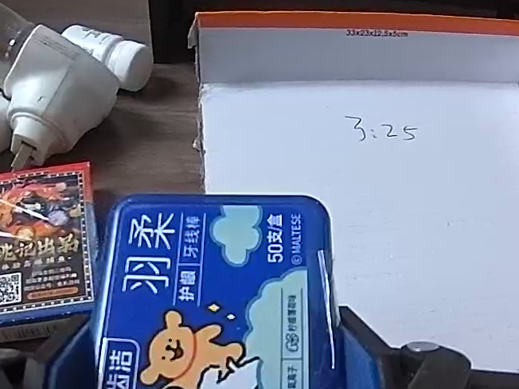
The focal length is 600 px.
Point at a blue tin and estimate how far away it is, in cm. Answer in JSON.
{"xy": [214, 322], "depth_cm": 12.3}
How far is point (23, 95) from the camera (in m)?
0.301
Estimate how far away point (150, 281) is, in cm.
12.9
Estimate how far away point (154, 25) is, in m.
0.369
